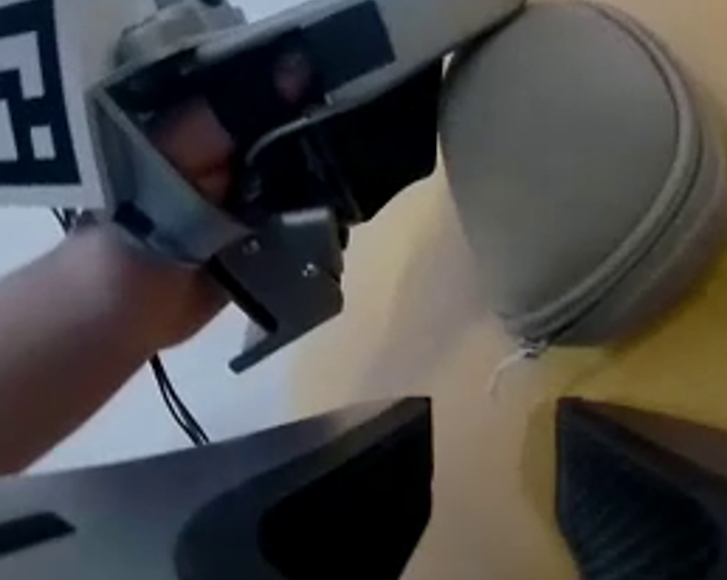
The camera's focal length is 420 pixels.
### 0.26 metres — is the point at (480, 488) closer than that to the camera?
yes

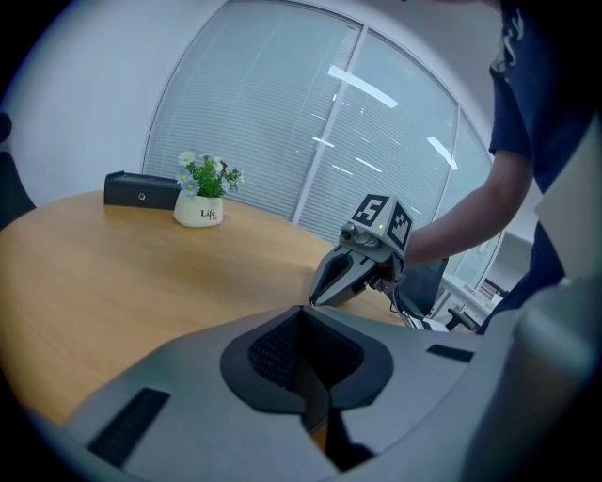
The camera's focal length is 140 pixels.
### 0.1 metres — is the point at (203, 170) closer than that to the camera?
no

